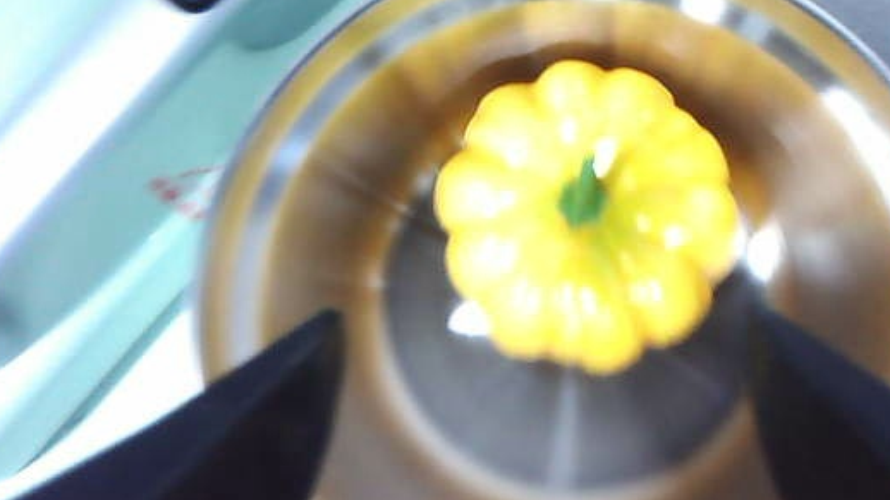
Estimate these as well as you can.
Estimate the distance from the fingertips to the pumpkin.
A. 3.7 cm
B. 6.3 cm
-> B. 6.3 cm
